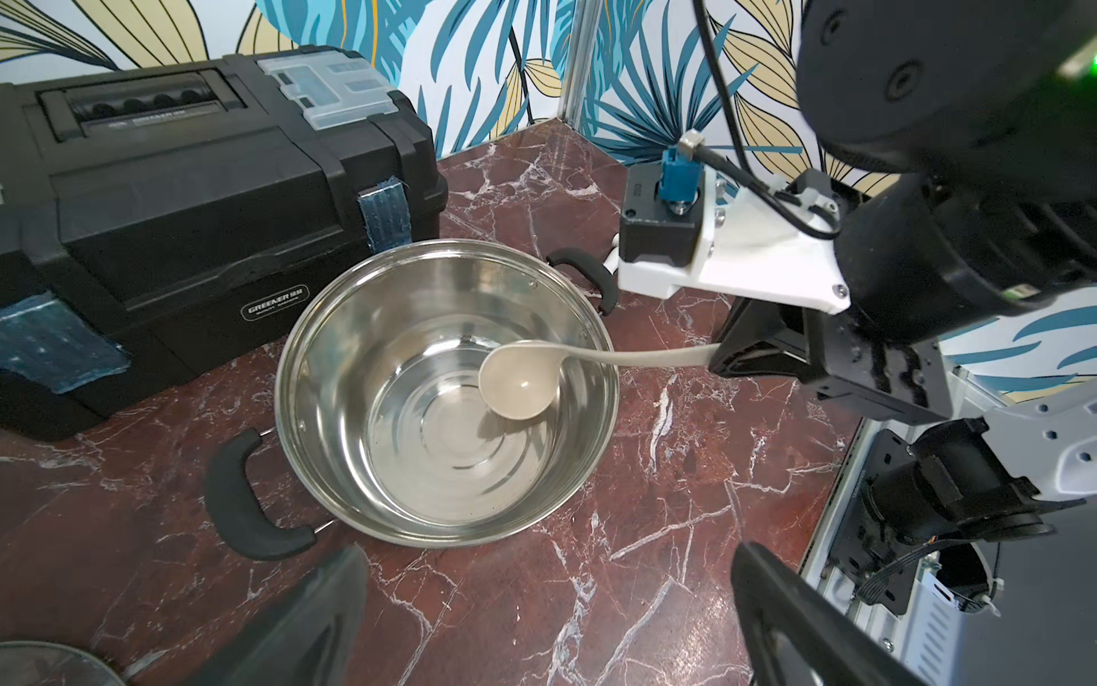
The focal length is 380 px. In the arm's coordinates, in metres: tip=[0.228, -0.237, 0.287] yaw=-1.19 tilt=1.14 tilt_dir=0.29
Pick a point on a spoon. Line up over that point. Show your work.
Spoon: at (520, 370)
Spot straight below the gripper: (483, 628)
Error right in the image ≈ 0.014 m
Error up in the image ≈ 0.196 m
Image right, in the arm's axes = (cos(yaw), sin(yaw)) = (cos(-1.19), sin(-1.19)) = (0.372, -0.928)
Image up, in the arm's axes = (-sin(yaw), cos(yaw)) = (0.928, 0.372)
Move = error right · image right + error up · image up = 0.014 · (0.372, -0.928) + 0.196 · (0.928, 0.372) = (0.187, 0.060) m
Target = tip + move = (0.228, -0.237) + (0.187, 0.060) = (0.415, -0.177) m
Distance to move = √(0.187² + 0.060²) = 0.196 m
Lined up already (within 0.02 m)? 0.196 ≥ 0.02, so no
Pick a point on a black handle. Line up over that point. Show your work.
Black handle: at (249, 532)
Spot straight below the gripper: (483, 628)
Error right in the image ≈ -0.141 m
Error up in the image ≈ 0.034 m
Image right, in the arm's axes = (cos(yaw), sin(yaw)) = (cos(-1.19), sin(-1.19)) = (0.372, -0.928)
Image up, in the arm's axes = (-sin(yaw), cos(yaw)) = (0.928, 0.372)
Move = error right · image right + error up · image up = -0.141 · (0.372, -0.928) + 0.034 · (0.928, 0.372) = (-0.021, 0.143) m
Target = tip + move = (0.228, -0.237) + (-0.021, 0.143) = (0.207, -0.094) m
Distance to move = √((-0.021)² + 0.143²) = 0.145 m
Lined up already (within 0.02 m)? 0.145 ≥ 0.02, so no
